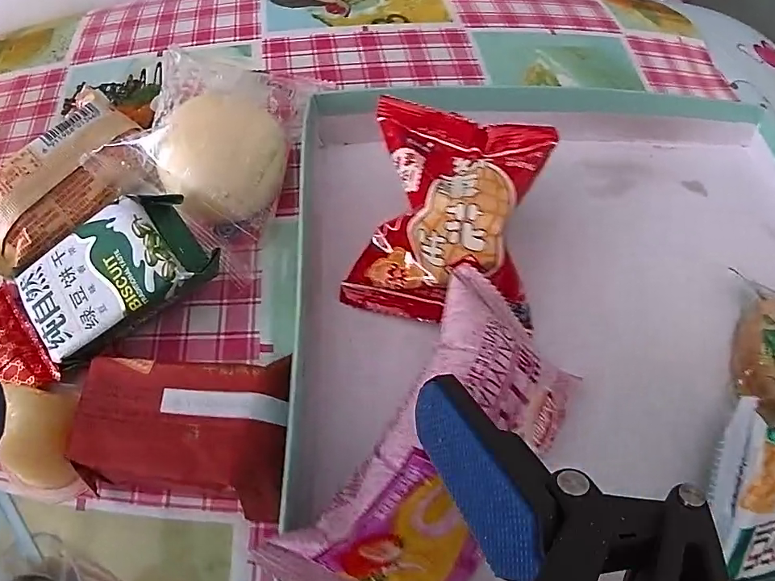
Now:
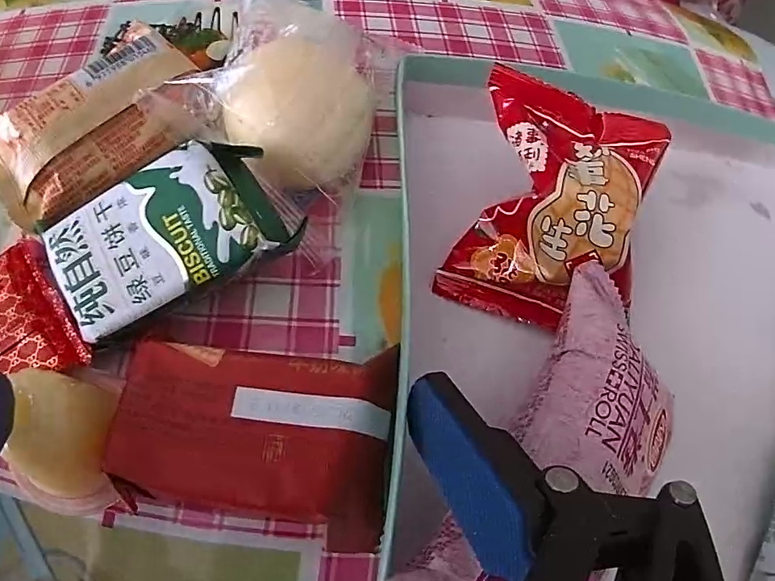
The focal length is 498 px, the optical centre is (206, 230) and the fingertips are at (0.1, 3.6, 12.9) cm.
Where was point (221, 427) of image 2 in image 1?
[152, 421]
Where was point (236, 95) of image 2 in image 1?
[160, 152]
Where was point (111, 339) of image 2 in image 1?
[73, 359]
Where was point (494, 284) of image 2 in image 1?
[393, 290]
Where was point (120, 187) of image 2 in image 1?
[70, 237]
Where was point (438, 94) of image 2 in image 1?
[351, 124]
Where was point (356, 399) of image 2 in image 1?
[258, 394]
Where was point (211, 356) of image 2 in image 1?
[144, 366]
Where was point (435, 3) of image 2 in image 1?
[356, 34]
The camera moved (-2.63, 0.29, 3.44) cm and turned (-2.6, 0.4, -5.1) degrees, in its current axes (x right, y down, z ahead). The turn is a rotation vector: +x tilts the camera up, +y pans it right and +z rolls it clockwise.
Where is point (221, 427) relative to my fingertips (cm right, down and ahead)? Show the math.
In image 1: (152, 421)
Lens distortion: small
Without the rotation = (152, 421) rotated by (2.6, -0.4, 5.1) degrees = (134, 390)
Disparity in x = 134 - 221 = -87 px
Pixels from centre = 134 - 206 = -72 px
Depth = (focal length * move right - pixels from centre * move ahead) / disparity = (498 * (-2.63) - (-72) * 3.44) / (-87) = (-1309.74 - (-247.68)) / (-87) = -1062.06 / (-87) = 12.2 cm
Right of the camera ≈ 0.4 cm
Down from the camera ≈ 5.1 cm
From the fingertips = (right, down, depth) - fingertips = (0.4, 5.1, 12.2) - (0.1, 3.6, 12.9) = (0.3, 1.5, -0.7) cm
Would closing now pinch that exact spot? maybe
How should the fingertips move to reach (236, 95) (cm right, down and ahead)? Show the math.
In image 1: (160, 152)
Lens distortion: small
Without the rotation = (160, 152) rotated by (2.6, -0.4, 5.1) degrees = (164, 125)
Disparity in x = 164 - 236 = -72 px
Pixels from centre = 164 - 206 = -42 px
Depth = (focal length * move right - pixels from centre * move ahead) / disparity = (498 * (-2.63) - (-42) * 3.44) / (-72) = (-1309.74 - (-144.48)) / (-72) = -1165.26 / (-72) = 16.2 cm
Right of the camera = (x - centre x) * depth / focal length = (236 - 206) * 16.2 / 498 = 1.0 cm
Down from the camera = (y - centre y) * depth / focal length = (95 - 230) * 16.2 / 498 = -4.4 cm
From the fingertips = (right, down, depth) - fingertips = (1.0, -4.4, 16.2) - (0.1, 3.6, 12.9) = (0.9, -8.0, 3.3) cm
Would closing now pinch that exact spot? no
